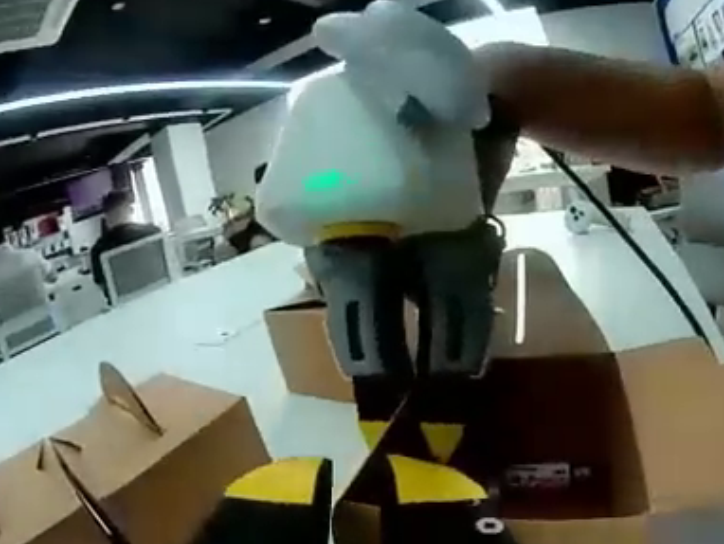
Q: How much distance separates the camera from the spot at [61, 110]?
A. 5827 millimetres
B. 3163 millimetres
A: B
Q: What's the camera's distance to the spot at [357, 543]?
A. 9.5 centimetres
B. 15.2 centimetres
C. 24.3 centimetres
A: A
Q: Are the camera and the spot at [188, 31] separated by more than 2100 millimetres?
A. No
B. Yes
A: B
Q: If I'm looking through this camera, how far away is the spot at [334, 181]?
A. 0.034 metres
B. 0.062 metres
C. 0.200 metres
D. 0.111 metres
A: D
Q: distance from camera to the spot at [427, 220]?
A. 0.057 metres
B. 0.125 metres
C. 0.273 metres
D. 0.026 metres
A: B
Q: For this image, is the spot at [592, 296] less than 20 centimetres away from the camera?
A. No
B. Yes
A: A
